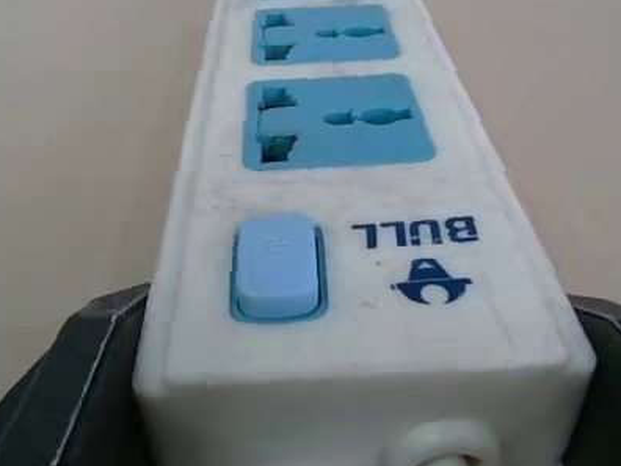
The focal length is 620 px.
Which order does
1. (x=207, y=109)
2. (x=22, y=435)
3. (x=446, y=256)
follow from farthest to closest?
(x=207, y=109) → (x=446, y=256) → (x=22, y=435)

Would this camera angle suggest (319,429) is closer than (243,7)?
Yes

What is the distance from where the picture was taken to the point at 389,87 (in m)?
0.119

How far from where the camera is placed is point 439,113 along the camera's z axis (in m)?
0.113

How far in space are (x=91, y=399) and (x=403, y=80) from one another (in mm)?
85

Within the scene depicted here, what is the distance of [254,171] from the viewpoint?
0.100 m

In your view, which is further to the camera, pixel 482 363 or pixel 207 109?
pixel 207 109

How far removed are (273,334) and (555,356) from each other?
0.033m

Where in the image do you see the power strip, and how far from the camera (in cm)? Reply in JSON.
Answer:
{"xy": [341, 182], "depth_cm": 9.7}

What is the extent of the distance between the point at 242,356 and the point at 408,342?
20 millimetres

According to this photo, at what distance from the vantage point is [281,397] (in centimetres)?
7.2

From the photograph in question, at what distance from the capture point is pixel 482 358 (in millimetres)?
72

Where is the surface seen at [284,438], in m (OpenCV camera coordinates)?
(-0.003, 0.026, 0.076)

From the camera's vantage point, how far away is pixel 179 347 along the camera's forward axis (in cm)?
7.2

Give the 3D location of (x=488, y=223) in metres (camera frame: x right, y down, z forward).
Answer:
(0.025, -0.001, 0.089)

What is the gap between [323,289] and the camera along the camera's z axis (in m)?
0.080

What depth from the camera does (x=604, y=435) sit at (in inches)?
2.88

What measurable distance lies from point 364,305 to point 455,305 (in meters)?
0.011
